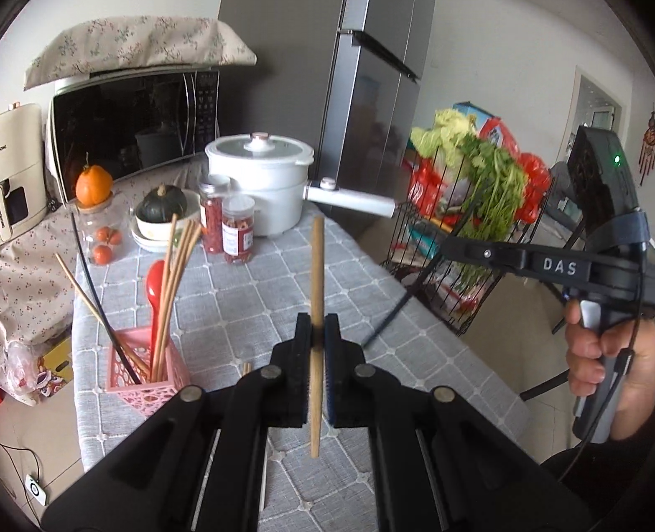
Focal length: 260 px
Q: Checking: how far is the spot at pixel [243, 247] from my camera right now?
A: 44.0 cm
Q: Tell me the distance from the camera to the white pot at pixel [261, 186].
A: 44.8 cm
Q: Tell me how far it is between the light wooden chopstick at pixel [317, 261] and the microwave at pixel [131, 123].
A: 57.7 cm
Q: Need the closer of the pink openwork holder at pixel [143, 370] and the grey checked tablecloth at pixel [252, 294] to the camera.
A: The pink openwork holder
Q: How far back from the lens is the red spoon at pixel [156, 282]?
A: 19.9 cm
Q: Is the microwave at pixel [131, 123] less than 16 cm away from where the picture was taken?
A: No
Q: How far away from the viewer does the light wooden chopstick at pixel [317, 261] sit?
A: 13.7 cm
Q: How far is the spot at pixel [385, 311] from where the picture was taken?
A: 43.6 cm
